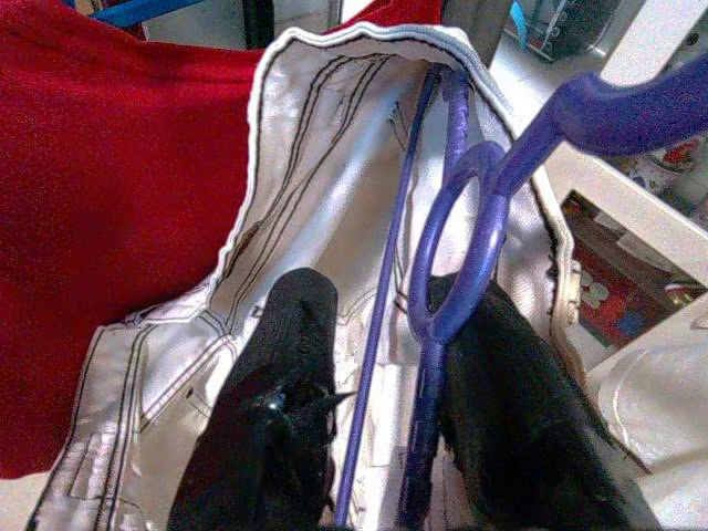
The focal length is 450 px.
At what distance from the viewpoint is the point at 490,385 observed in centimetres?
6.4

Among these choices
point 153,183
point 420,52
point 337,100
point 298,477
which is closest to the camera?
point 298,477

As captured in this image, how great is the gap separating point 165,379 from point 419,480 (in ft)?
0.732

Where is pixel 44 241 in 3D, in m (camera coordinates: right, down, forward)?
(-0.141, -0.009, 0.206)

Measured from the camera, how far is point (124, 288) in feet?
0.814

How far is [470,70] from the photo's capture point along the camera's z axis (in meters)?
0.102

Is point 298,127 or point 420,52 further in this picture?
point 298,127

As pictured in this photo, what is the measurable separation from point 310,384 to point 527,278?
53 mm

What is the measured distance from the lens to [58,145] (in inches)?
7.21

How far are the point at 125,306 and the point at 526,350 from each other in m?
0.247

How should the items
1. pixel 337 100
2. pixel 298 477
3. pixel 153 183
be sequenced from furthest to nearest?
pixel 153 183
pixel 337 100
pixel 298 477

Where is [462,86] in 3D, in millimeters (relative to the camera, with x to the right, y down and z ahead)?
(27, -42, 107)

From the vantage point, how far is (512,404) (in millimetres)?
61

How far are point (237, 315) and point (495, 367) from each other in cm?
21.7

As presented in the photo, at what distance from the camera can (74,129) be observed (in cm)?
18.3

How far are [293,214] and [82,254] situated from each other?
11.1 cm

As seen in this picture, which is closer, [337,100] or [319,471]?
[319,471]

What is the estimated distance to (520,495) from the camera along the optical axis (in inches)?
2.31

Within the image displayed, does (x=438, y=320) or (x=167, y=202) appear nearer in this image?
(x=438, y=320)

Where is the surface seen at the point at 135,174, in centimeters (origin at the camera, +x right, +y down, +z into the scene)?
(-10.1, -4.0, 21.0)

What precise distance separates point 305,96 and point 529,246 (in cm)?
9.2

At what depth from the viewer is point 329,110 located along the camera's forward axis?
159 mm

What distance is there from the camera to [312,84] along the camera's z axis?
0.145 m
